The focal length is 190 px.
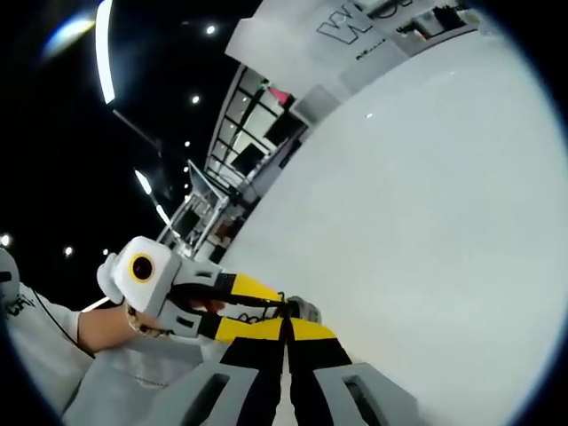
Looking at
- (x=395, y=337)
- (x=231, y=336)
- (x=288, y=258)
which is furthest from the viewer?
(x=288, y=258)

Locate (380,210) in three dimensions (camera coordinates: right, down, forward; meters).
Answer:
(0.086, -0.014, 0.156)

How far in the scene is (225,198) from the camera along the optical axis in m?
0.760

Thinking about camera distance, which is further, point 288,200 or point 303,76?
point 303,76

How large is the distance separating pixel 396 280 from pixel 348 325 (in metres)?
0.043

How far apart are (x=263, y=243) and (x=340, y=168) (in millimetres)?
202

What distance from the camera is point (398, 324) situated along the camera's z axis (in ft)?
0.267

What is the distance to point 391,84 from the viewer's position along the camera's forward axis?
15.13 inches

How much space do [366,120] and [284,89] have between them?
2.305 meters

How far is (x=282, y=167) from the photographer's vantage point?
2170mm

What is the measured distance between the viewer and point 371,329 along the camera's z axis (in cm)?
9.3

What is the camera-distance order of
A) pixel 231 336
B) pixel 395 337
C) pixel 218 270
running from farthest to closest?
pixel 218 270 > pixel 231 336 > pixel 395 337

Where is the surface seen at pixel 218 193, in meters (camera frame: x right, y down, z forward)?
(-0.283, -0.141, 0.745)

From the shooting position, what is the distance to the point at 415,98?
8.60 inches

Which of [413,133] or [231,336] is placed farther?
[413,133]

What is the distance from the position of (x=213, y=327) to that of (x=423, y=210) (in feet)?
0.603

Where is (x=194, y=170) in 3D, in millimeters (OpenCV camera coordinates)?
(-402, -245, 732)

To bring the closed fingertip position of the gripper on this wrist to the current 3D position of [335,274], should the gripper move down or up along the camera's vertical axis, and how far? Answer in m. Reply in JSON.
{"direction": "up", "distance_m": 0.020}

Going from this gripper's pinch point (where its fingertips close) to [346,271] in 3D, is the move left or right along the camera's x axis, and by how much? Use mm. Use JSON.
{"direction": "right", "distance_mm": 45}

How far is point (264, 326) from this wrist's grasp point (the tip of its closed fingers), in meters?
0.044

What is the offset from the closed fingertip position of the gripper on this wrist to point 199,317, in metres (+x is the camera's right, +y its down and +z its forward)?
(-0.076, 0.013, 0.005)

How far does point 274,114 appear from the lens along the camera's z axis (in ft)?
10.299

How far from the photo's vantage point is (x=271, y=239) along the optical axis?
1.124 feet

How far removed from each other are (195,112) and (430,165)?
414.9cm

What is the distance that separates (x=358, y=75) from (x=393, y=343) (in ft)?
4.118

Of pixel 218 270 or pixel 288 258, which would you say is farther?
pixel 288 258

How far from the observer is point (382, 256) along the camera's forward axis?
124mm
